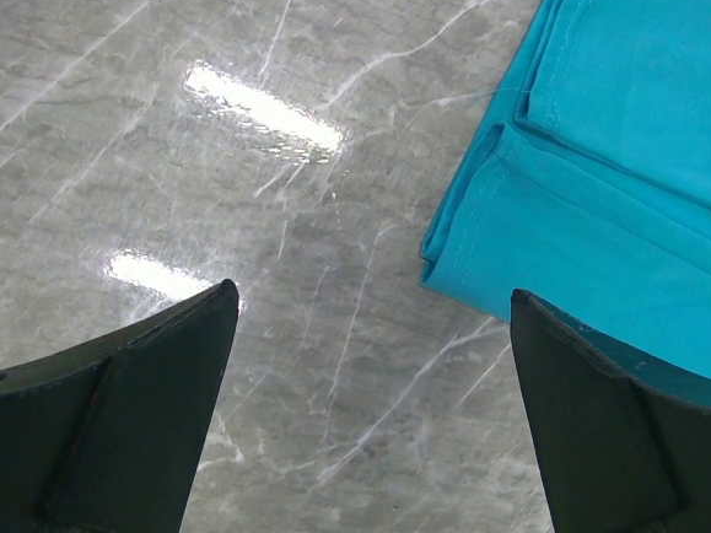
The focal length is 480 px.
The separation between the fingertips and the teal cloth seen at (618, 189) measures 18.4 cm.
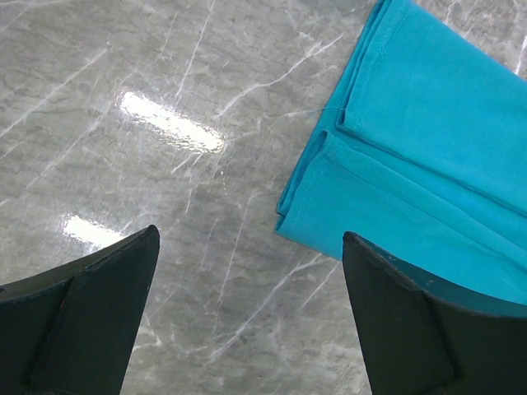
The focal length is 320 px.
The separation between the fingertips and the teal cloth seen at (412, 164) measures 20.7 cm.
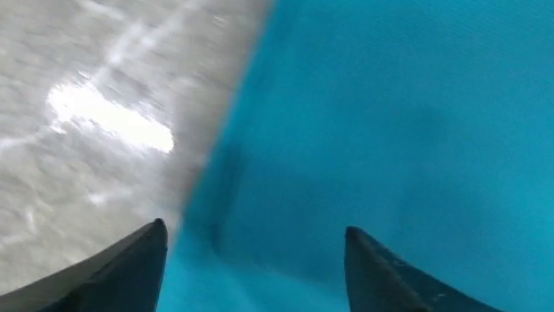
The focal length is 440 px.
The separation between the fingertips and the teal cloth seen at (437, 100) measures 7.5 cm.
